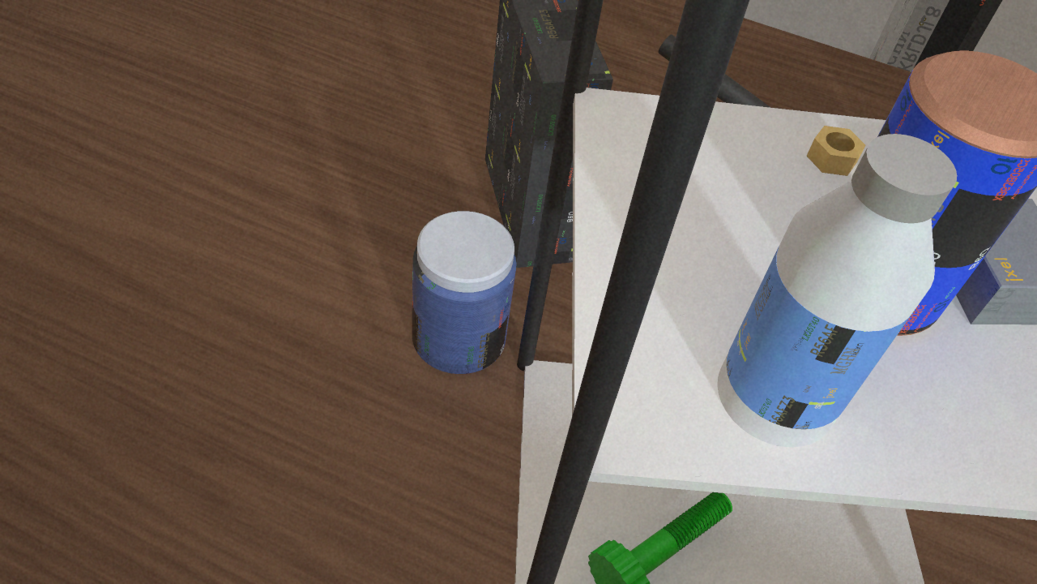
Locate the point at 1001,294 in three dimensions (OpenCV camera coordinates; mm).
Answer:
(230, 1, 421)

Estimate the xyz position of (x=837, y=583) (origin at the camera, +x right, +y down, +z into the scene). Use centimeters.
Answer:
(23.4, 21.3, 64.6)

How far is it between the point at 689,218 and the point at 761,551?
1.025ft

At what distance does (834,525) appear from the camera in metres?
0.676

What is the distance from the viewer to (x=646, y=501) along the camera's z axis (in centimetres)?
67.3

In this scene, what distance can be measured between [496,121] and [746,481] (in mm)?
541

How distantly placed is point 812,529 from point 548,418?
0.218m

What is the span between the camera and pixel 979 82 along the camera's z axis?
1.178 feet

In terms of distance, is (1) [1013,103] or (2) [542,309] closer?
(1) [1013,103]

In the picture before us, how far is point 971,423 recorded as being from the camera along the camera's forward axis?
0.400 metres

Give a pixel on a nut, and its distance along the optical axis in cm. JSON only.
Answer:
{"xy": [835, 150], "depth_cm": 49.5}

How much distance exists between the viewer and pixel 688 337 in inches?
16.38

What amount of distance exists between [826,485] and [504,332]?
1.271 ft

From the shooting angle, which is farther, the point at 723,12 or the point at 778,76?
the point at 778,76

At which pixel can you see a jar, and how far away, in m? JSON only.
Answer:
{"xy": [462, 291], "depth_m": 0.656}

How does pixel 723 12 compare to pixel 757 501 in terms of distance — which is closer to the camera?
pixel 723 12

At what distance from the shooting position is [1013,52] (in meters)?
2.318

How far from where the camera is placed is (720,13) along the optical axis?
0.193m

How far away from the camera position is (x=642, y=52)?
3.496 ft
